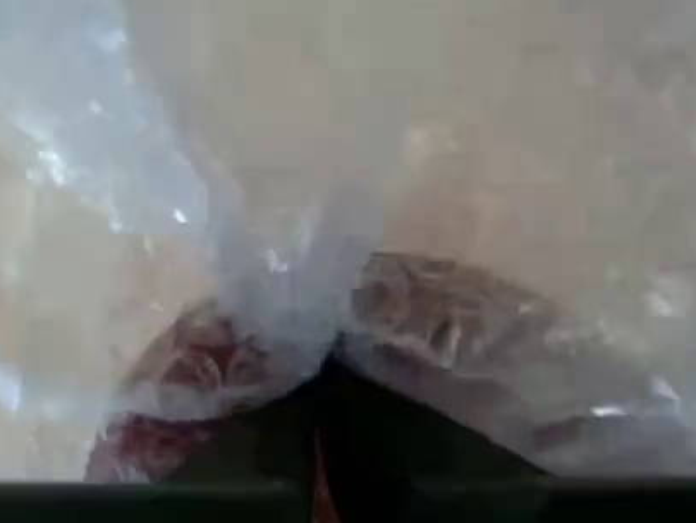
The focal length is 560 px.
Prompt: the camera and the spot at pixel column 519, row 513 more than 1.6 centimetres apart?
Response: Yes

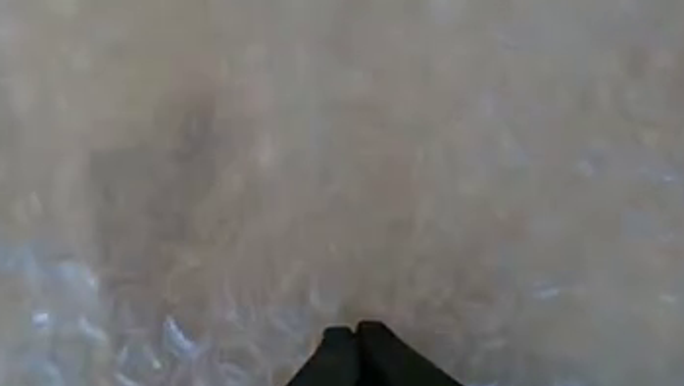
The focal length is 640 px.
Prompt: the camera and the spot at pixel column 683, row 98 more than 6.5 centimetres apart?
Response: Yes

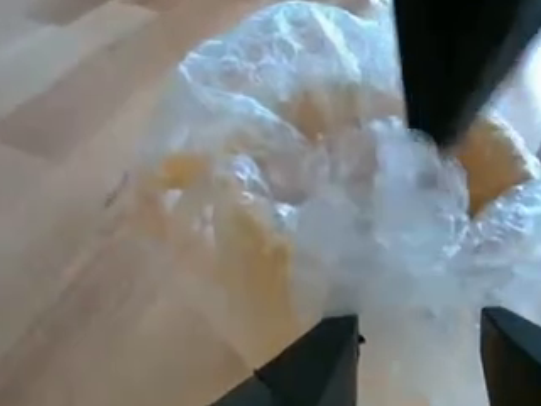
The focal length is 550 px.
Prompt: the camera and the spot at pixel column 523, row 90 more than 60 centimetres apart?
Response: No

